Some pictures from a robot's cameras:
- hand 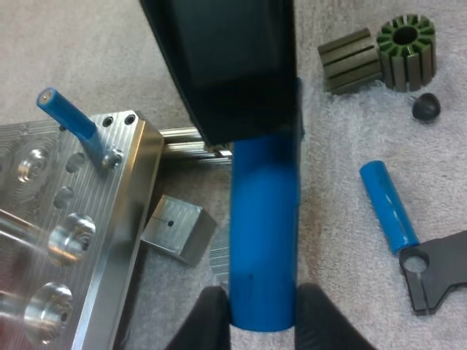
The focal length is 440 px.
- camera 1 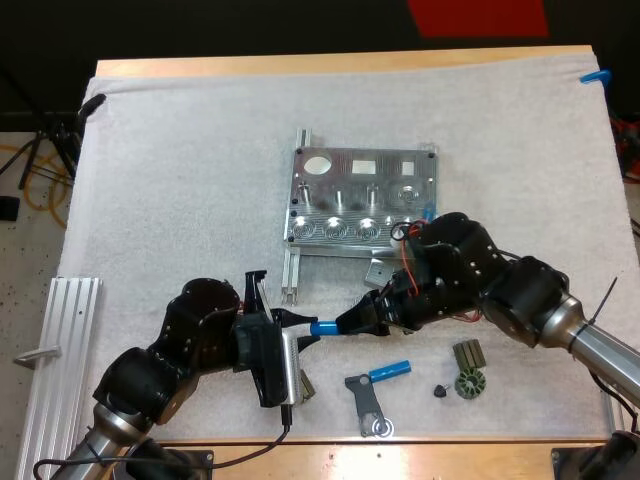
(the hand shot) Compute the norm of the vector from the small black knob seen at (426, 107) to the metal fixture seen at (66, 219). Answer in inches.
10.8 inches

